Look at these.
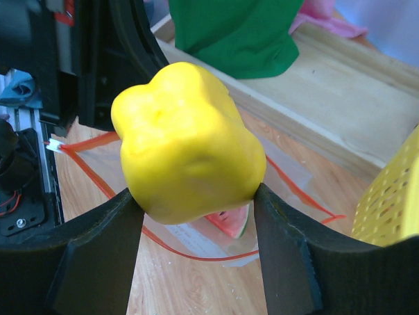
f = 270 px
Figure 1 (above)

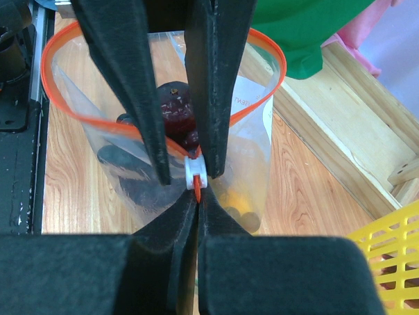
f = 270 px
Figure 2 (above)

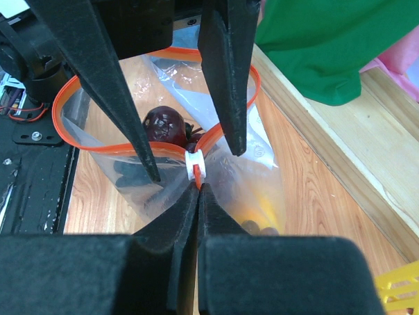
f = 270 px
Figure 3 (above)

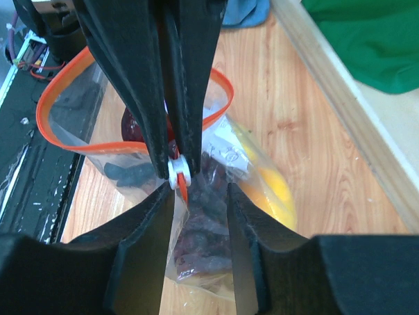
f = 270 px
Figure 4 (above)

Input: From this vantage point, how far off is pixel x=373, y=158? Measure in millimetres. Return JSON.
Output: {"estimate_mm": 390}
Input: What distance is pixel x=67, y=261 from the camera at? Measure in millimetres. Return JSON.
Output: {"estimate_mm": 44}
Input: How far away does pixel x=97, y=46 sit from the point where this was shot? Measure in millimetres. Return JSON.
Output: {"estimate_mm": 122}
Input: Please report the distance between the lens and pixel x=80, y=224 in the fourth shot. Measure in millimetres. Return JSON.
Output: {"estimate_mm": 335}
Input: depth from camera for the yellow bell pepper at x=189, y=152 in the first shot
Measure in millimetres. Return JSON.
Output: {"estimate_mm": 100}
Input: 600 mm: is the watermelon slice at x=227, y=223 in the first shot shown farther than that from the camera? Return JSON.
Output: {"estimate": false}
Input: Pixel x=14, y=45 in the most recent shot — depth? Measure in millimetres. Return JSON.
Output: {"estimate_mm": 415}
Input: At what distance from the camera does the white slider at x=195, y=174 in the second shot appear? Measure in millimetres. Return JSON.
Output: {"estimate_mm": 130}
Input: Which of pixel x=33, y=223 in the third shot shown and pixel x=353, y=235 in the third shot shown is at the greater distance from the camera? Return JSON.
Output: {"estimate": "pixel x=353, y=235 in the third shot shown"}
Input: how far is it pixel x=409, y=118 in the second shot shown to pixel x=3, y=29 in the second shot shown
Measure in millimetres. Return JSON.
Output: {"estimate_mm": 697}
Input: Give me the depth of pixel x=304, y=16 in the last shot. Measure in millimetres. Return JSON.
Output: {"estimate_mm": 430}
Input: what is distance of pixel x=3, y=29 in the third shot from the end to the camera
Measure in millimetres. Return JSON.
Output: {"estimate_mm": 299}
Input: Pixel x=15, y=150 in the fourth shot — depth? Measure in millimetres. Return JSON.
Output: {"estimate_mm": 354}
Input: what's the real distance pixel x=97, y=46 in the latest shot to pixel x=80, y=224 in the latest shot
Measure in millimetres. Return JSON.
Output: {"estimate_mm": 274}
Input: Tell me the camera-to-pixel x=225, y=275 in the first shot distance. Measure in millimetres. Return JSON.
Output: {"estimate_mm": 392}
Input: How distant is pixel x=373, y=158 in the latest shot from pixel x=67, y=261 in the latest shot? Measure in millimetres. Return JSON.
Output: {"estimate_mm": 435}
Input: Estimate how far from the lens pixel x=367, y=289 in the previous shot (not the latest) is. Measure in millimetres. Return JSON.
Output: {"estimate_mm": 30}
